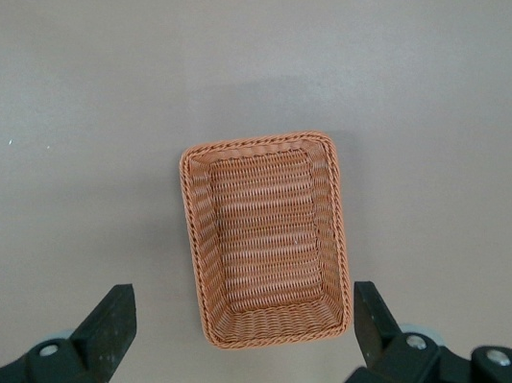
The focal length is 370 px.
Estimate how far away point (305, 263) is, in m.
0.650
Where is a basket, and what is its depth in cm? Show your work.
Position in the image: (263, 205)
Endpoints: (255, 138), (280, 343)
Apparent span = sqrt((280 - 255)^2 + (343 - 138)^2) = 207 px
True span: about 33.5 cm
Distance from the camera = focal length * true span / apparent span = 370 * 33.5 / 207 = 59.9 cm
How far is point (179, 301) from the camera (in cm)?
66.0
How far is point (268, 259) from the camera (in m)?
0.650
